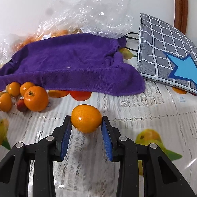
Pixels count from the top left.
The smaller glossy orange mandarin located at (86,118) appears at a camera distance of 10.3 cm.
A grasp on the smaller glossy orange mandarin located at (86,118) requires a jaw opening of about 3.3 cm.
